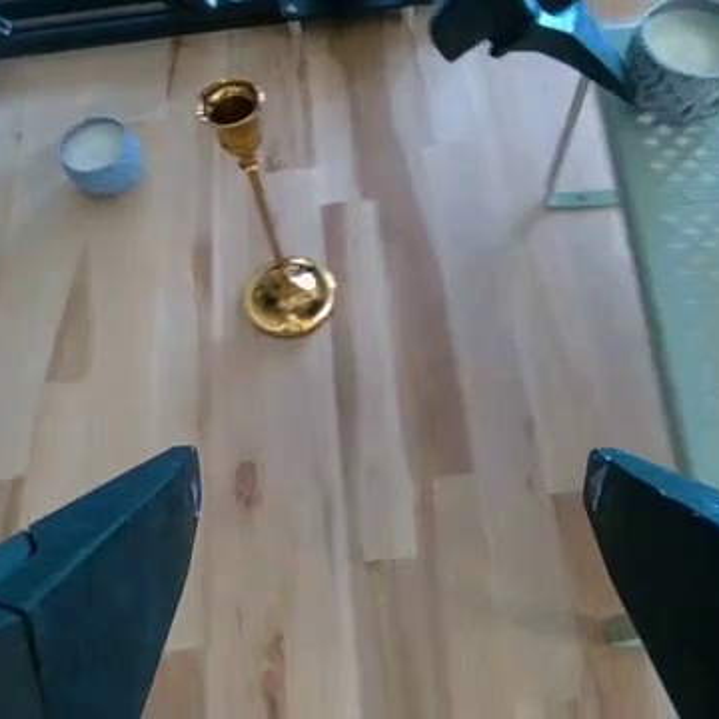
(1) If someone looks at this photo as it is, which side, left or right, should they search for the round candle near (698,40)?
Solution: Right.
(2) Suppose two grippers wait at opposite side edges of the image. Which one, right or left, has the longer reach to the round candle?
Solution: Left.
